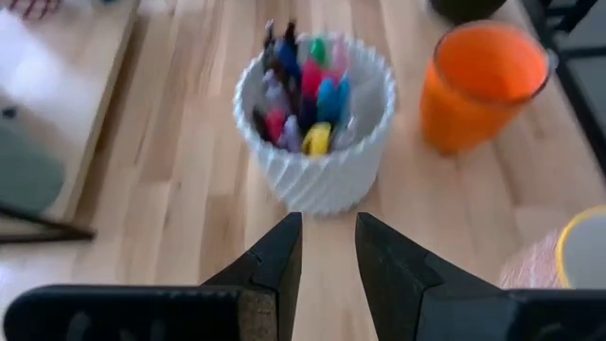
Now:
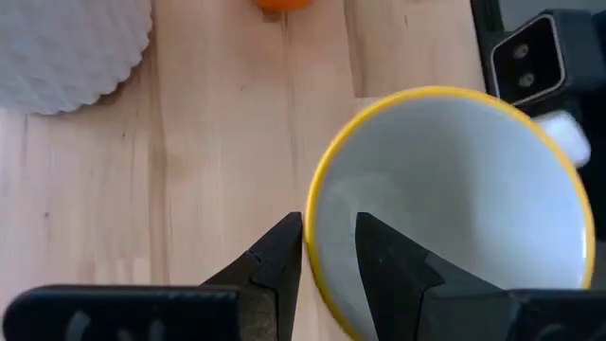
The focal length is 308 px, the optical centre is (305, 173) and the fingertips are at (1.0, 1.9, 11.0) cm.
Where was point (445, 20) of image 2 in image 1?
[566, 150]
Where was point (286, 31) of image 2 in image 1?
[457, 164]
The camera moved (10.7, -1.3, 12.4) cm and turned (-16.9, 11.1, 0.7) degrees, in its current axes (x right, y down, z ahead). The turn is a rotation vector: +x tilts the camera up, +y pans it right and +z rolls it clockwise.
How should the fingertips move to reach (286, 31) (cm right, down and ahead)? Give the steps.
Same point in image 1: (457, 164)
Lens distortion: small
With the camera's turn undone = (457, 164) rotated by (16.9, -11.1, -0.7) degrees = (393, 72)
Shift in x = 393 - 286 = 107 px
Pixels from centre = 393 - 305 = 88 px
Depth = (focal length × move right - pixels from centre × move ahead) / shift = (308 × 10.7 - 88 × 12.4) / 107 = (3295.6 - 1091.2) / 107 = 2204.4 / 107 = 20.6 cm
Right of the camera = (x - centre x) × depth / focal length = (286 - 305) × 20.6 / 308 = -1.3 cm
Down from the camera = (y - centre y) × depth / focal length = (31 - 173) × 20.6 / 308 = -9.5 cm
Offset = (right, down, depth) - fingertips = (-1.3, -9.5, 20.6) - (1.0, 1.9, 11.0) = (-2.3, -11.4, 9.6) cm
Between the fingers? no
